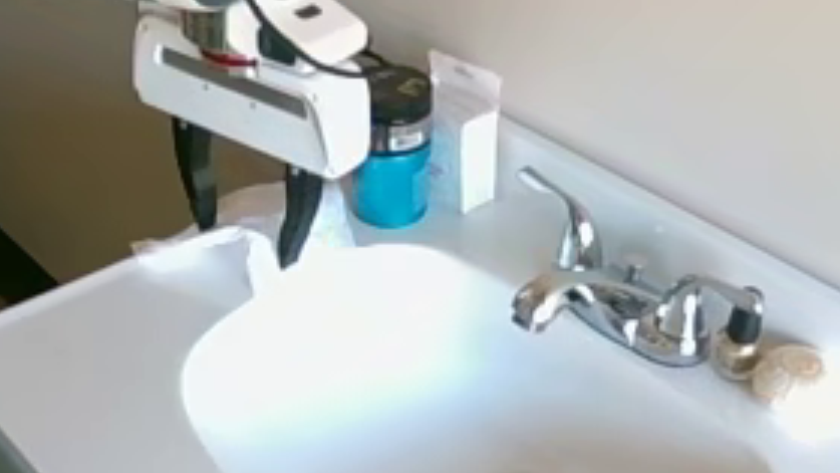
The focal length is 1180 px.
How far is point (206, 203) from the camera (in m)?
0.92
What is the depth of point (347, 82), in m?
0.79
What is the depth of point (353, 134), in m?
0.81
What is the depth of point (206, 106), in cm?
85.5
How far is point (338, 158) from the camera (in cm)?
80.1
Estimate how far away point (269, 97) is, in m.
0.82
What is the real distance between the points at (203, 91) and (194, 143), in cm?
5.4
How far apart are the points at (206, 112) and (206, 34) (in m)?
0.09
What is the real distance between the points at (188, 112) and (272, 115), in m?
0.09
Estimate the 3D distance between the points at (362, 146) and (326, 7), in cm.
9.7
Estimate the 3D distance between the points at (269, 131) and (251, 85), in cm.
3.4
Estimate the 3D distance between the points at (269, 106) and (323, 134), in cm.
5.3
